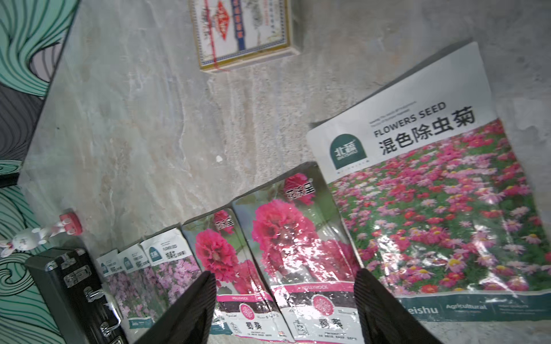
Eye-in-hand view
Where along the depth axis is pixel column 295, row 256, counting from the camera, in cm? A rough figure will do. 20 centimeters
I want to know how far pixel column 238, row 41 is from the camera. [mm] 152 millimeters
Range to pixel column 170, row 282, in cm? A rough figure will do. 32 centimeters
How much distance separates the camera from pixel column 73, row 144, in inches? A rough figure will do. 14 inches
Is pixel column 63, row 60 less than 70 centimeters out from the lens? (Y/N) Y
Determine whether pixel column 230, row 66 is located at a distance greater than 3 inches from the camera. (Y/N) Y
